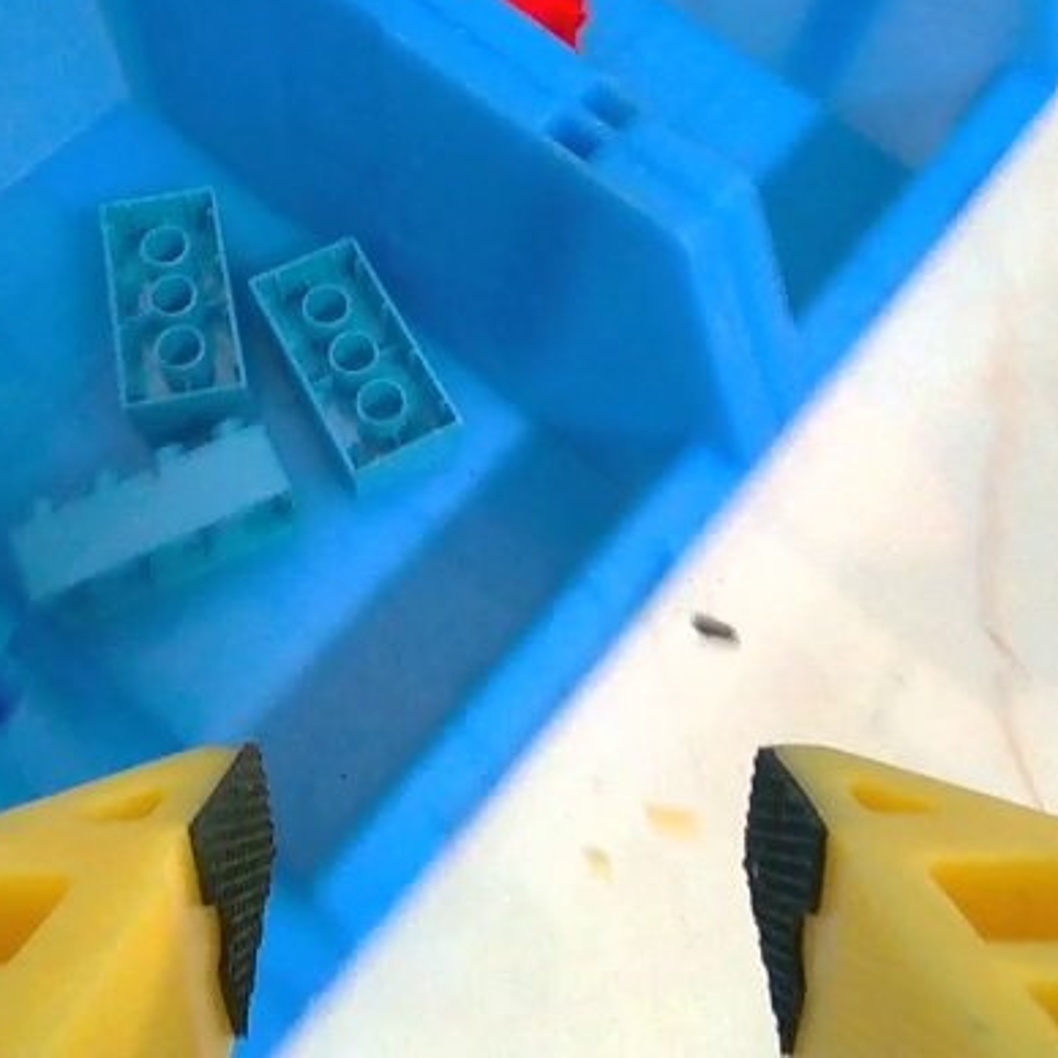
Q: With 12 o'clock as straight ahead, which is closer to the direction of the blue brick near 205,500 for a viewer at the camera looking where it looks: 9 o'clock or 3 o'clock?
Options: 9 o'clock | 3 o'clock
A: 9 o'clock
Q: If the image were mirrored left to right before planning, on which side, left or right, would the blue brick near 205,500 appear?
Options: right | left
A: right
